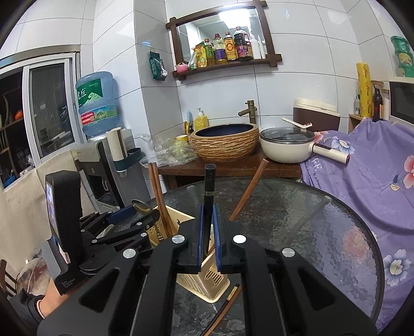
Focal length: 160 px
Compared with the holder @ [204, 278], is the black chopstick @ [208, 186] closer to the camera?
Yes.

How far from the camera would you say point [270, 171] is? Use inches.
Around 26.1 inches.

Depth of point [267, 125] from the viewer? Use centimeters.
Estimated at 102.9 centimeters.

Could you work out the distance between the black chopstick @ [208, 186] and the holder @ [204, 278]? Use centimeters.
Close to 14.3 centimeters.

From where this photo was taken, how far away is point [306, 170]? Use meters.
I'd estimate 0.612 meters.

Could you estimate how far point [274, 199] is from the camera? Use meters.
Somewhere near 0.479 meters.

